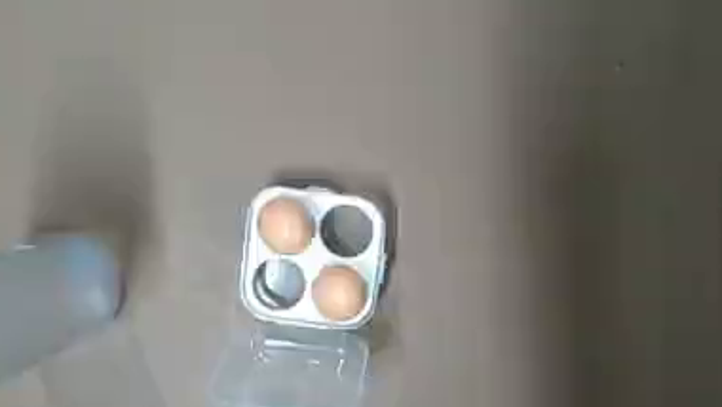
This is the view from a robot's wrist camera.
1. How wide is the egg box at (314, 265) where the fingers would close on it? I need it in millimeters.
About 108 millimetres
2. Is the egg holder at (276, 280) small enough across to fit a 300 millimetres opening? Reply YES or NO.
YES
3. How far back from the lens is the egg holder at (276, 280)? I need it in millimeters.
About 582 millimetres
